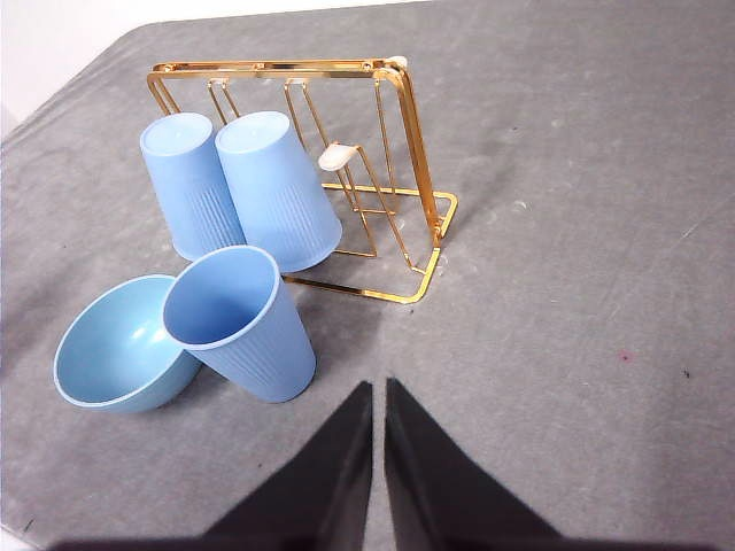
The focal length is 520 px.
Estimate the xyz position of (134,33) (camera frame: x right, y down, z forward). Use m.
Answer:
(-0.446, -0.443, 0.959)

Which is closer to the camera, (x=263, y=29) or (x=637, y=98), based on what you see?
(x=637, y=98)

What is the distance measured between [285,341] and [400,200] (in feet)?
0.706

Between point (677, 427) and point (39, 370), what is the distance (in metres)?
0.525

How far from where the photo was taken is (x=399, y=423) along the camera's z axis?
0.321 feet

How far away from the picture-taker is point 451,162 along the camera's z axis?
0.519 m

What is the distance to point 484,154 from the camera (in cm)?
51.4

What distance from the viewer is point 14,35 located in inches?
39.40

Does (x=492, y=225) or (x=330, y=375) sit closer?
(x=330, y=375)

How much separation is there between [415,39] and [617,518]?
0.601 metres

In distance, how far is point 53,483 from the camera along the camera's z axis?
40.4 centimetres

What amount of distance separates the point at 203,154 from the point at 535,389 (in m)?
0.296

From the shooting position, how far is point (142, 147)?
0.400 meters

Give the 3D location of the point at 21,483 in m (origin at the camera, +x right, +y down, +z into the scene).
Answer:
(-0.283, 0.168, 0.412)

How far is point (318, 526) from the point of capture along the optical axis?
0.224 feet

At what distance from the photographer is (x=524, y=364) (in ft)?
1.205

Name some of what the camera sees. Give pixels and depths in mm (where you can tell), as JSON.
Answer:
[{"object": "wide blue bowl", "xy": [113, 344], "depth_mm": 444}, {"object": "ribbed light-blue cup", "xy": [241, 324]}, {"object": "gold wire cupboard", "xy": [402, 149]}]

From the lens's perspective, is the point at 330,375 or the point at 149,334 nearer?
the point at 330,375
